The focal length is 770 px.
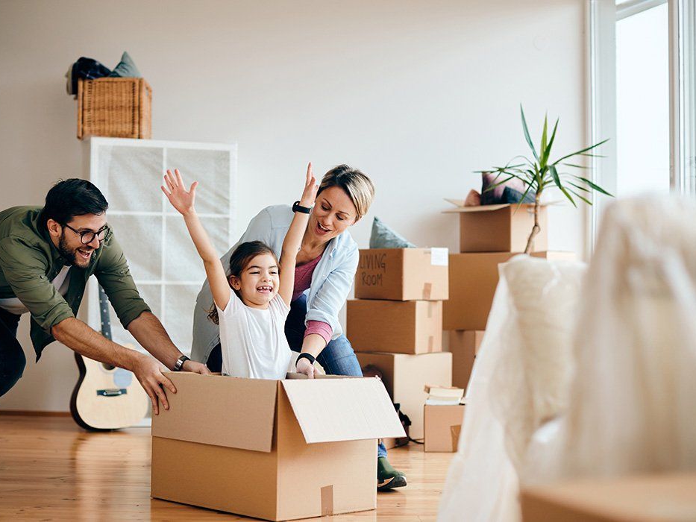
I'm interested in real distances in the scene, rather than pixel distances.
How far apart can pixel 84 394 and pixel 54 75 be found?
1719mm

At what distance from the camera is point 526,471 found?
1065 millimetres

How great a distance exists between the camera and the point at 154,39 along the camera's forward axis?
13.6ft

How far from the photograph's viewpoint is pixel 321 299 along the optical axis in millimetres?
2536

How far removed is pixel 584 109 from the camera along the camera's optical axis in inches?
177

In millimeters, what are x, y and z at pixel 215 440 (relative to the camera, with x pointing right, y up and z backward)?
(-347, -471, -2009)

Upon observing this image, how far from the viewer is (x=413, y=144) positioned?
4.36 meters

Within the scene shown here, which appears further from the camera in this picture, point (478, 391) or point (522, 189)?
point (522, 189)

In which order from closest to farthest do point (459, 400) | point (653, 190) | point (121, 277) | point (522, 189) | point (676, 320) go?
point (676, 320)
point (653, 190)
point (121, 277)
point (459, 400)
point (522, 189)

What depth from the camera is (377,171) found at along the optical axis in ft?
14.2

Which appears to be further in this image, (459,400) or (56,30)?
(56,30)

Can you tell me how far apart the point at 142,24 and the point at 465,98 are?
6.07 ft

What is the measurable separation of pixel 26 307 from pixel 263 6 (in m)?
2.46

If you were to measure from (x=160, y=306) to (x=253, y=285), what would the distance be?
1.56 meters

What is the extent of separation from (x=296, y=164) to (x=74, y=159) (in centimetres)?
118

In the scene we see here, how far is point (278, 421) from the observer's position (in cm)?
191

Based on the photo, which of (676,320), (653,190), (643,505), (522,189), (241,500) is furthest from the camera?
(522,189)

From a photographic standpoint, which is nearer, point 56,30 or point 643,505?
point 643,505

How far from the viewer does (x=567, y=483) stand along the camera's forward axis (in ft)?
2.51

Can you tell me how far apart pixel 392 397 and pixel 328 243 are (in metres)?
1.11

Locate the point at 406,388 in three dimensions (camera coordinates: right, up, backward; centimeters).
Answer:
(27, -58, -352)

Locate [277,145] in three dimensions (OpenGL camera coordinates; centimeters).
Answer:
(-39, 63, -422)

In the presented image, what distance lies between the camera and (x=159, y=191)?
3.79 metres
